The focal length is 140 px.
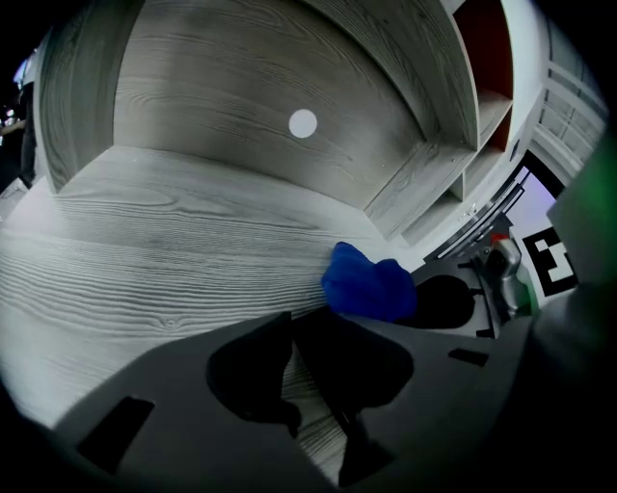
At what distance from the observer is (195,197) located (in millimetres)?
132

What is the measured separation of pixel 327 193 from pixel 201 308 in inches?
13.18

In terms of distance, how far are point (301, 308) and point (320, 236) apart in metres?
0.114

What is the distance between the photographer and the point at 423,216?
0.488m

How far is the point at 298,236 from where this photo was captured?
180 millimetres

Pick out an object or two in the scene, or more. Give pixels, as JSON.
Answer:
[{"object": "cloth", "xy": [366, 284]}]

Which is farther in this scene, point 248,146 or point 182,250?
point 248,146

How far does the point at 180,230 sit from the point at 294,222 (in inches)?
5.20

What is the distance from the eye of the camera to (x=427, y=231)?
18.83 inches

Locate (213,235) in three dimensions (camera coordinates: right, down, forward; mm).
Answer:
(-84, -9, 117)

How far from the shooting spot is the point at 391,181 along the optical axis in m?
0.365

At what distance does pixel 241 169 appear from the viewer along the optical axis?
0.222 meters

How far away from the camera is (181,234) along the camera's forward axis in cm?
10.0

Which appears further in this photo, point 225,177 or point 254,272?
point 225,177

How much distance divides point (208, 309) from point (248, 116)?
0.840 feet

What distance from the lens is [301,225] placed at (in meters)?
0.199

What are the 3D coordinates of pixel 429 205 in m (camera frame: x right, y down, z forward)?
(0.298, -0.098, 0.287)
